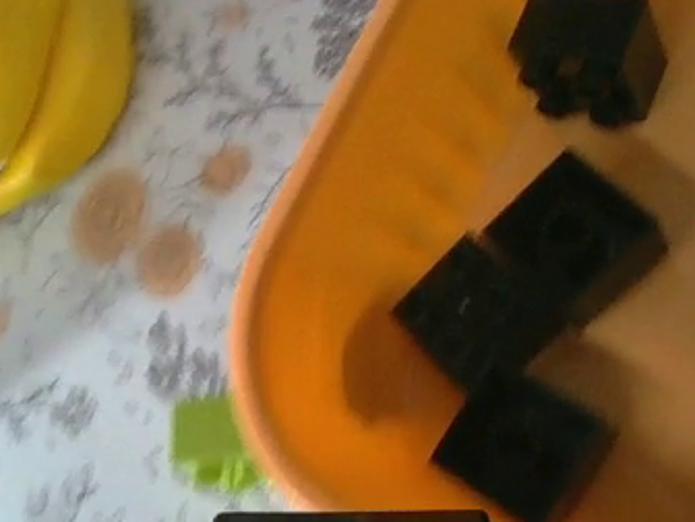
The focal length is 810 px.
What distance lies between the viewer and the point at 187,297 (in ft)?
0.936

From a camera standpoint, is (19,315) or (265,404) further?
(19,315)

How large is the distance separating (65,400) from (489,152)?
178 millimetres

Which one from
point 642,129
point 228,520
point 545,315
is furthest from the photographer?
point 642,129

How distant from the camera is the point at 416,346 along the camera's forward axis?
227mm

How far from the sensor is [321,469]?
0.176 m

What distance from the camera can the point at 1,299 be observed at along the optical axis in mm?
332

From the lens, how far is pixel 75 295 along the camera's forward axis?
312mm

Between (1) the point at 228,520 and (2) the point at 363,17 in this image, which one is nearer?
(1) the point at 228,520

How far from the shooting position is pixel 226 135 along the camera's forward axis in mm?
302

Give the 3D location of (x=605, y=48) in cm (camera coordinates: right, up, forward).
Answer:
(6.3, 5.2, 20.3)

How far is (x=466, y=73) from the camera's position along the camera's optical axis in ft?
0.732

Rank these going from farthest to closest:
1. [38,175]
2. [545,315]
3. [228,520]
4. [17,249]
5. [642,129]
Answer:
[17,249], [38,175], [642,129], [545,315], [228,520]

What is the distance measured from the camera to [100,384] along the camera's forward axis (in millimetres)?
291

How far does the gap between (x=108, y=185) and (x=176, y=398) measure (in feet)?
0.324

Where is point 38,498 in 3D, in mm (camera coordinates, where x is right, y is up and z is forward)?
(-113, -86, 287)

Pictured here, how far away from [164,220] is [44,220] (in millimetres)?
66

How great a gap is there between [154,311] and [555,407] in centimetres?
15.8

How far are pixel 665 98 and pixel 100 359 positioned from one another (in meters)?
0.208

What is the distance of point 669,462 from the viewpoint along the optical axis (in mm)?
193

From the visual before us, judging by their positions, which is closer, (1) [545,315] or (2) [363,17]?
(1) [545,315]

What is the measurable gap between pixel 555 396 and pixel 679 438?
0.112 ft

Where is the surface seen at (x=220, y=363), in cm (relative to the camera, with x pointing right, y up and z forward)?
(-4.3, -3.4, 26.9)
